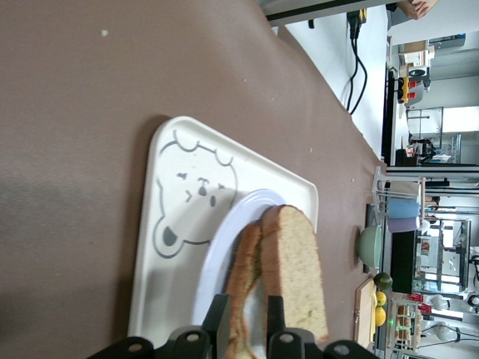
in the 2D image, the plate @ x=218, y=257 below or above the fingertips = above
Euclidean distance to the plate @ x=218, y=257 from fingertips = 0.10 metres
